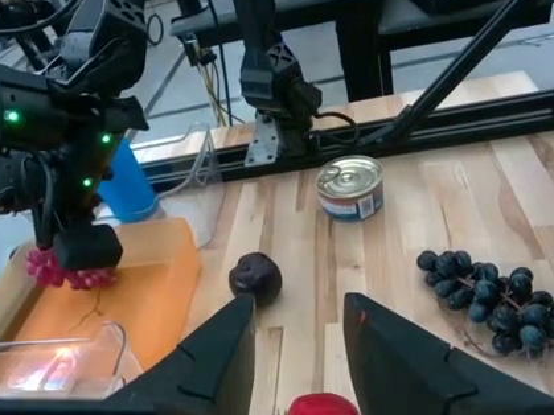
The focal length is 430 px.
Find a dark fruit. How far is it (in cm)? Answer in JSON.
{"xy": [254, 275], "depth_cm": 45.4}
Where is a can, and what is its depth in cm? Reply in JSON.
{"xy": [348, 184], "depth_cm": 53.0}
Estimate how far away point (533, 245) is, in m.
0.441
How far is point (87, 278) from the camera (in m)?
0.538
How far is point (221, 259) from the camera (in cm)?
55.5
